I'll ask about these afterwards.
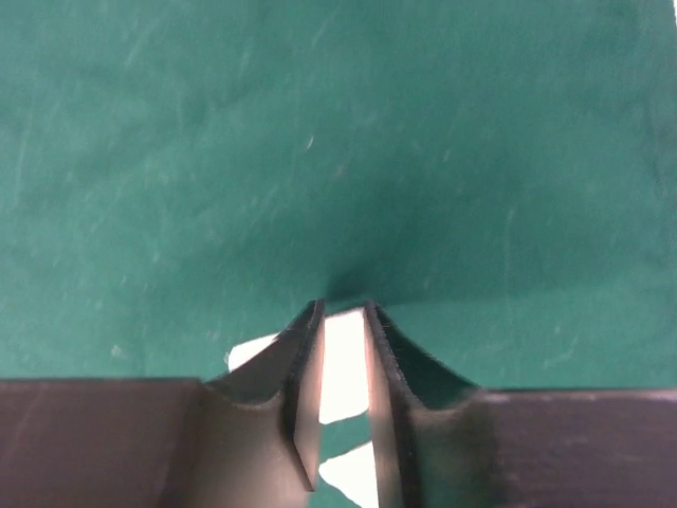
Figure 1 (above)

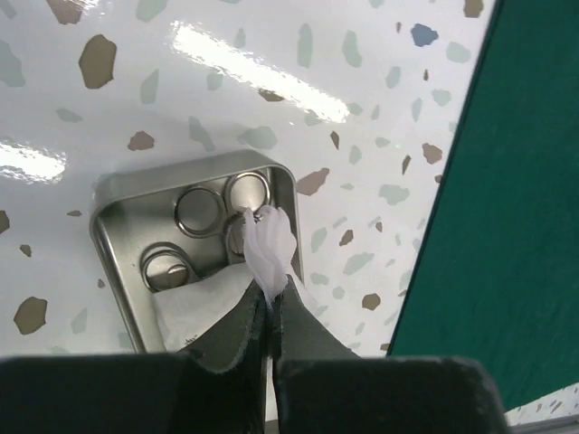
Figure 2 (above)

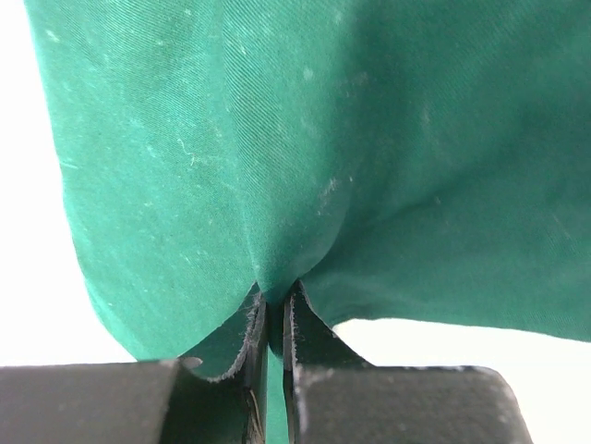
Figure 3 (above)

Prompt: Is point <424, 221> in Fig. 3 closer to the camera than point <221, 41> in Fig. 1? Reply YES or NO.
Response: NO

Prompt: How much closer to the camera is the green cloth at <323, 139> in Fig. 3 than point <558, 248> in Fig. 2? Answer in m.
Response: 0.24 metres

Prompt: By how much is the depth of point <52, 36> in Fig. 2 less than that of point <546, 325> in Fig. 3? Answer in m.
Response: 0.02 metres

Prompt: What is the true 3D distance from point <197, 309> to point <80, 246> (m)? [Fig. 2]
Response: roughly 0.06 metres

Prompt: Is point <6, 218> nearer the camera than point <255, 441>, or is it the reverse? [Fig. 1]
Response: point <255, 441>

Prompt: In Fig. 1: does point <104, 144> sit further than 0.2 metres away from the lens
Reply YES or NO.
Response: NO

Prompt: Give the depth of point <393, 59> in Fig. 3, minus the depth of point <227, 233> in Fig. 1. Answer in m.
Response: -0.03 metres

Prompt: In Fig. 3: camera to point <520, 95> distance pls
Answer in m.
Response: roughly 0.12 metres

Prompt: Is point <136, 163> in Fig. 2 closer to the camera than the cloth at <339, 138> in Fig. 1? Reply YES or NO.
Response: NO

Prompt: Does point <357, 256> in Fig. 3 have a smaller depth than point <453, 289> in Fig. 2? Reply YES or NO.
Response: YES

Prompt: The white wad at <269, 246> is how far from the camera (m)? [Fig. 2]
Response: roughly 0.13 metres

